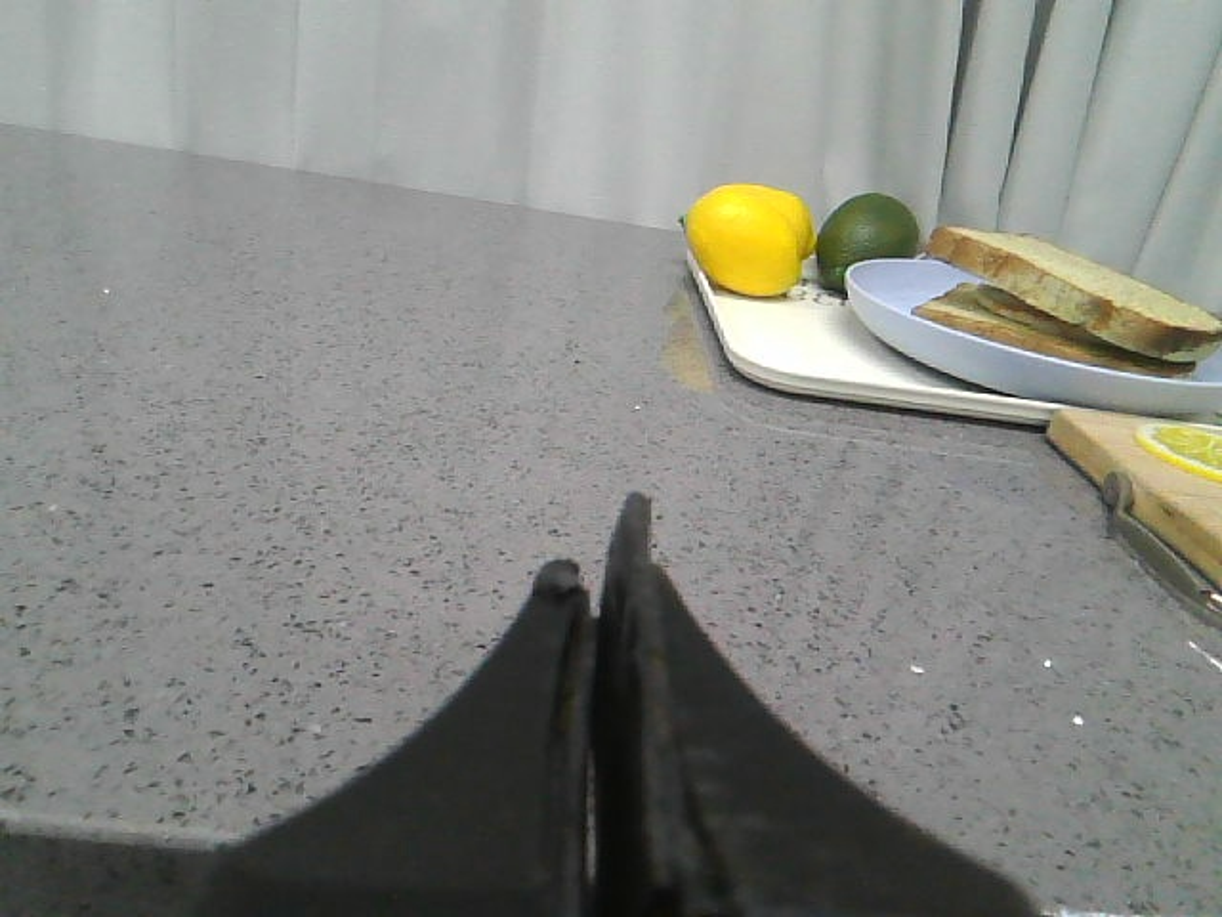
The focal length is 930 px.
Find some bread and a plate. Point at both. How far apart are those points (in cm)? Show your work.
Bread: at (978, 310), depth ≈ 55.4 cm
Plate: at (1114, 386), depth ≈ 45.2 cm
Offset across the image ≈ 5.4 cm
Depth offset = 55.4 - 45.2 = 10.2 cm
Total distance = √(offset across the image² + depth offset²) = √(5.4² + 10.2²) = 11.5 cm
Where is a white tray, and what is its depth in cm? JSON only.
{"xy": [799, 342], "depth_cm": 53.3}
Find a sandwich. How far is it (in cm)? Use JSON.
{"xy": [1045, 300], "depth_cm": 50.4}
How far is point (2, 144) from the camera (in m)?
0.678
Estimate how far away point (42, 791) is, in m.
0.187
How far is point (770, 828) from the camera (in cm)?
6.4
